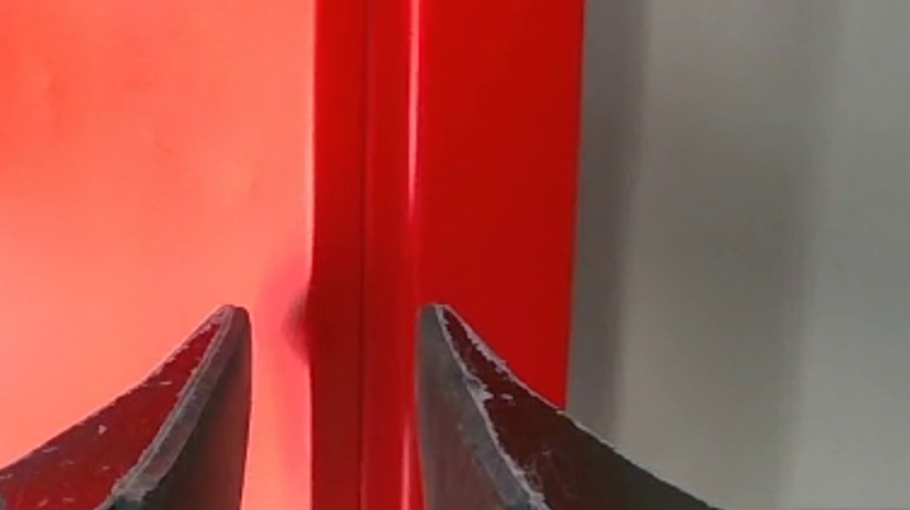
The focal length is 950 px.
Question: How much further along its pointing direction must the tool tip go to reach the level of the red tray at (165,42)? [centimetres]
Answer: 5.0

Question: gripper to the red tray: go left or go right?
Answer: left

